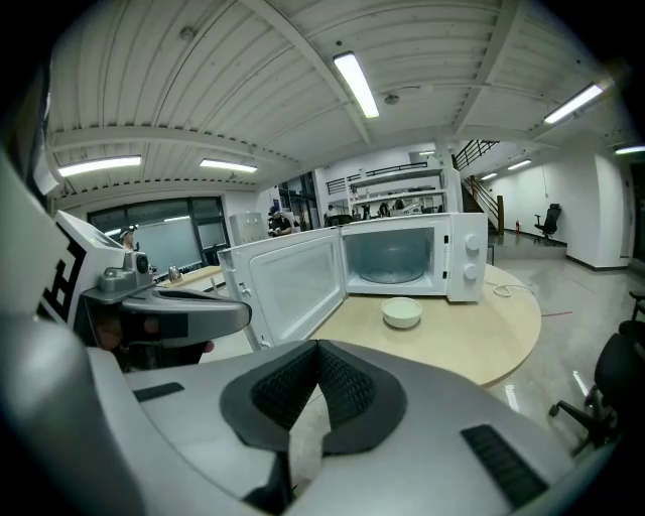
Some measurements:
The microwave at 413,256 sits 24.6 inches from the camera.
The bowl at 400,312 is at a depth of 13.9 inches.
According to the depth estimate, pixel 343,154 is 126.4 inches from the camera.
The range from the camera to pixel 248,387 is 1.8 inches.
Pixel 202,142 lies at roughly 63.5 inches from the camera.
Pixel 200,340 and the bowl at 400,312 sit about 15.8 inches from each other.
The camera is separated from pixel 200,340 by 3.6 inches.
